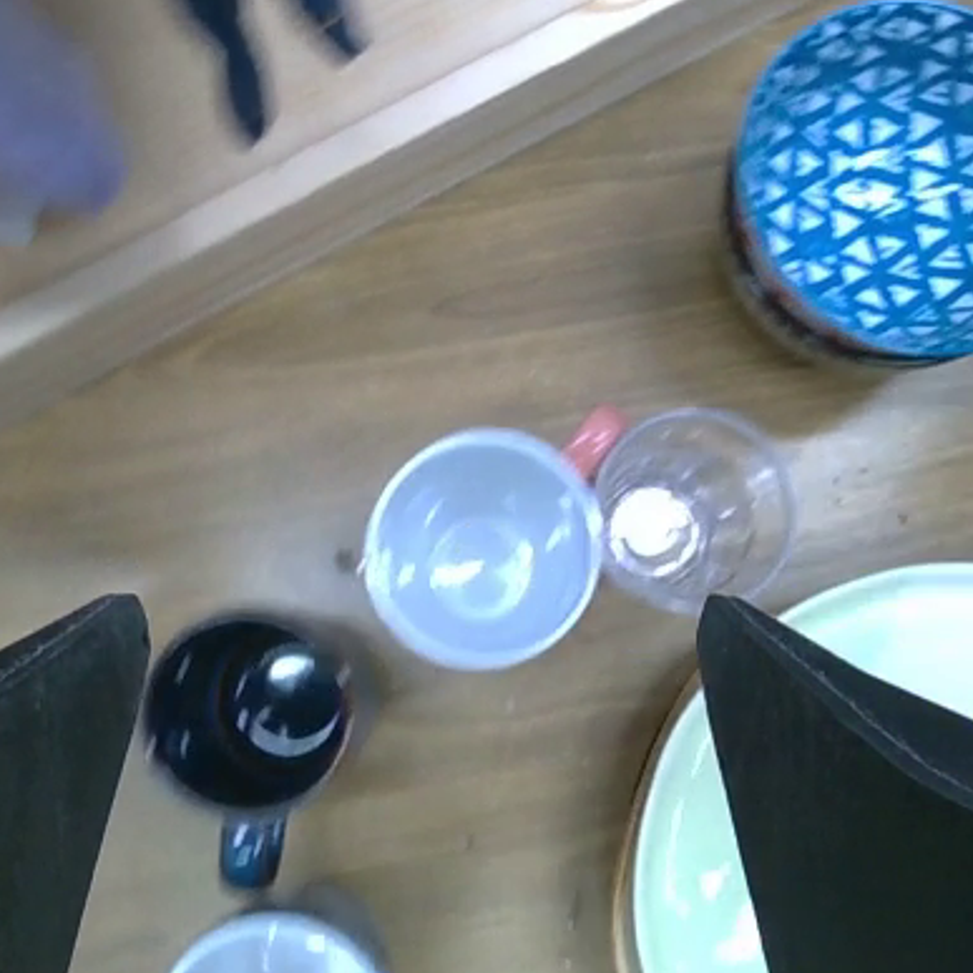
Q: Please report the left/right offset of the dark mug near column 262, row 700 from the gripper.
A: The sideways correction needed to align the end effector with the dark mug near column 262, row 700 is 6.4 cm left.
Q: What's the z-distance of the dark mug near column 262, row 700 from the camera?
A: The dark mug near column 262, row 700 sits 34.8 cm from the camera.
